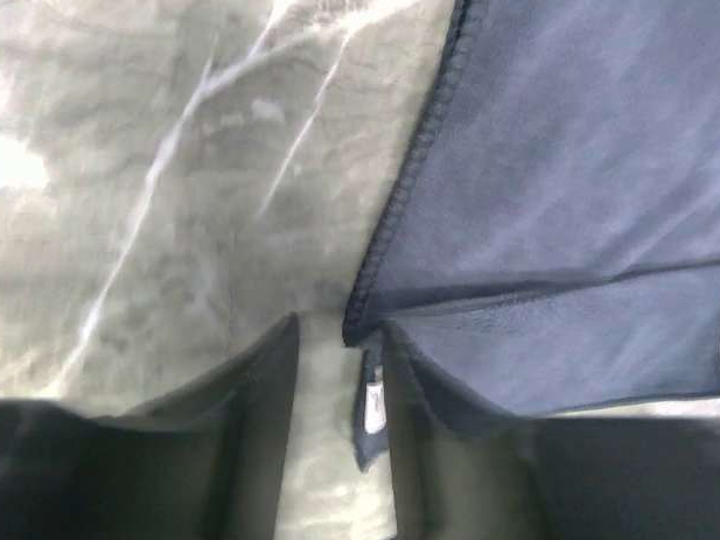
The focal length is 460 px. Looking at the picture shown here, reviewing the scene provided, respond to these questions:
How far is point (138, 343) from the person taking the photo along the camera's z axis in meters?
0.14

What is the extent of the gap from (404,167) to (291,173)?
38 mm

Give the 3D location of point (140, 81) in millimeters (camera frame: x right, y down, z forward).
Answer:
(-51, -44, 106)

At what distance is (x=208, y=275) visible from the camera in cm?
13.5

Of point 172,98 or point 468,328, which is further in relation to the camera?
point 468,328

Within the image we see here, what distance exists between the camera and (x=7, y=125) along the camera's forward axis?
0.10m

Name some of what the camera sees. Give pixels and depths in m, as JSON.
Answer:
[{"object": "small white label", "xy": [374, 405], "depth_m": 0.181}]

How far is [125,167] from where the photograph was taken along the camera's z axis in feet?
0.37

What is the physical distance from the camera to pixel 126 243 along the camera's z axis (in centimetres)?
12.1

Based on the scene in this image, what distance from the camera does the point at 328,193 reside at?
14.1cm

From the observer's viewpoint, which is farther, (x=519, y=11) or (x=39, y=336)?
(x=519, y=11)

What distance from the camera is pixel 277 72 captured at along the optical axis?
119mm

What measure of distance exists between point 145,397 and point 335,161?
0.313 ft

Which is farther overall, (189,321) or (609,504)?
(189,321)

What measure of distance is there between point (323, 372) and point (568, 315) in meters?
0.13

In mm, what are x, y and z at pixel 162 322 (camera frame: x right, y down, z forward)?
(-59, 16, 135)

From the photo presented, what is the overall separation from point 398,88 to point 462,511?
12.2cm

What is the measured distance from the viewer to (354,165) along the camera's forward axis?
0.14 metres
